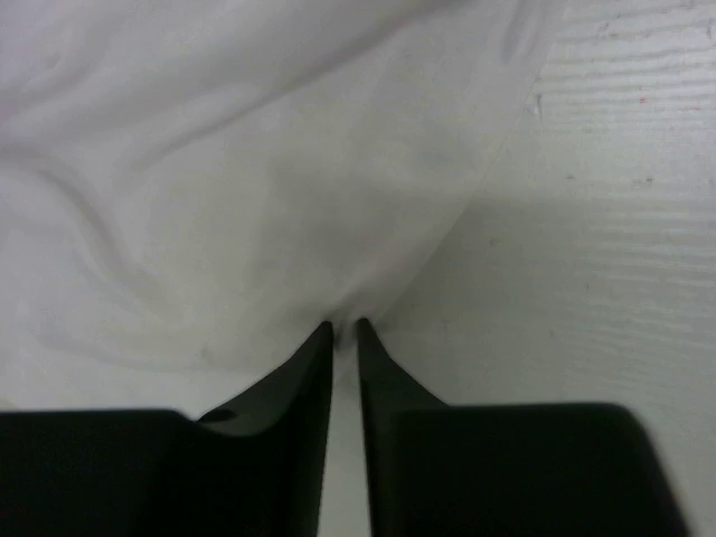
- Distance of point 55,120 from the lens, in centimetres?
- about 19 cm
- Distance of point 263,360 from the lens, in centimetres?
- about 17 cm
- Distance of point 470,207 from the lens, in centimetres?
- about 13 cm
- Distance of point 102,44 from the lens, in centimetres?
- about 17 cm
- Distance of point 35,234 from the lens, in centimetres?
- about 21 cm
